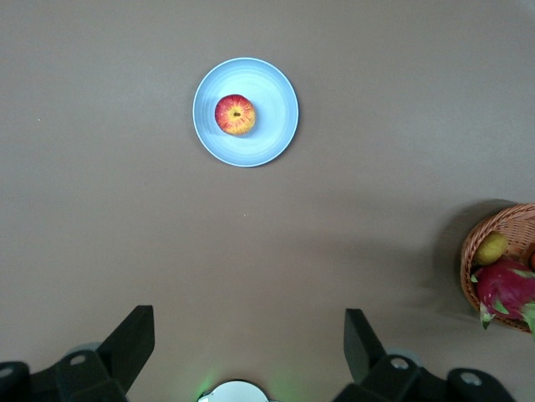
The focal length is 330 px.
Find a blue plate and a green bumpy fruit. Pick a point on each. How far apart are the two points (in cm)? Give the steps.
Blue plate: pixel (249, 77), depth: about 60.8 cm
Green bumpy fruit: pixel (493, 246), depth: about 60.0 cm
Gap across the image: about 55.6 cm
Depth gap = 60.8 - 60.0 = 0.8 cm
Straight-line distance = sqrt(gap across the image^2 + depth gap^2) = sqrt(55.6^2 + 0.8^2) = 55.6 cm
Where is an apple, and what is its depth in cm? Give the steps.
Position in the image: (235, 109)
Opposite edges: (235, 94), (235, 135)
Size in pixels = 135 - 94 = 41 px
True size: about 7.1 cm
Depth = focal length * true size / size in pixels = 330 * 7.1 / 41 = 57.1 cm
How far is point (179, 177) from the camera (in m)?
0.658
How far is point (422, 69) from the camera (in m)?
0.609
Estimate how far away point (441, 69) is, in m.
0.608
